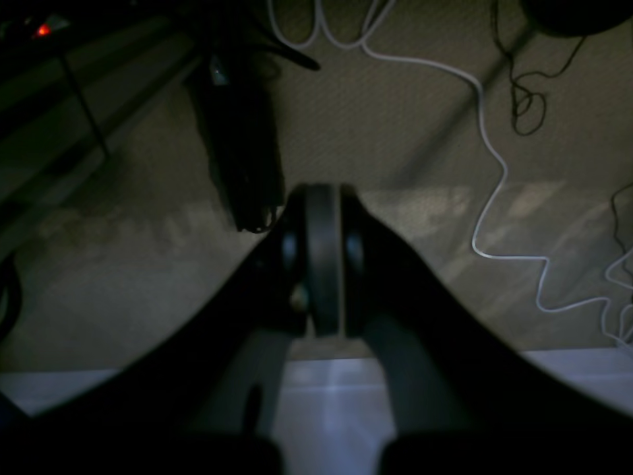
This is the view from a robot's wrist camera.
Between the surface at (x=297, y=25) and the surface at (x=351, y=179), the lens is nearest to the surface at (x=297, y=25).
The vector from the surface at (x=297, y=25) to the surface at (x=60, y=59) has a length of 44.4 centimeters.
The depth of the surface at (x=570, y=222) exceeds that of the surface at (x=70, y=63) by 59.8 centimeters.
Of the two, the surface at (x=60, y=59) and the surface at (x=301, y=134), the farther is the surface at (x=301, y=134).
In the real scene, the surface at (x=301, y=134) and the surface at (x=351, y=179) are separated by 13.9 centimeters, point to point.
